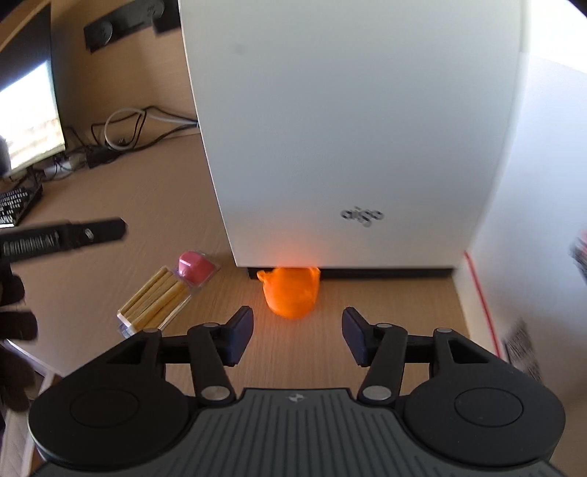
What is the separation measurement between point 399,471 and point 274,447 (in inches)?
0.92

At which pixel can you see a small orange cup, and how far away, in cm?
(290,290), 21.2 cm

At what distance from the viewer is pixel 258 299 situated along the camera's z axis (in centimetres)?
24.0

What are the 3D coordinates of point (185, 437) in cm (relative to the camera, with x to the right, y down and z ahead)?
(-2.0, 3.6, 4.1)

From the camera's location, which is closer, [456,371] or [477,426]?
[477,426]

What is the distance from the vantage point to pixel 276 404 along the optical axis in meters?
0.054

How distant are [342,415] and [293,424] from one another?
1.0 centimetres

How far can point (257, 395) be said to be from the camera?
56mm

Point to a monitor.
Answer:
(26, 117)

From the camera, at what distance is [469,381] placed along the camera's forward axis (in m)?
0.053

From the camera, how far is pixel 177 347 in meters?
0.083

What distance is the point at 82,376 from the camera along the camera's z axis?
0.051 metres

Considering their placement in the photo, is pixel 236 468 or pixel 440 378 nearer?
pixel 236 468

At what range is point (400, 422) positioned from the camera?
0.151 ft

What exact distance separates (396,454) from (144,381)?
5.9cm

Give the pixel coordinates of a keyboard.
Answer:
(16,200)

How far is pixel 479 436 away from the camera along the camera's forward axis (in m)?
0.035

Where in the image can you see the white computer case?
(352, 128)

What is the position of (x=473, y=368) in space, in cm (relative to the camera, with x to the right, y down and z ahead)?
(5.1, 3.3, 5.8)
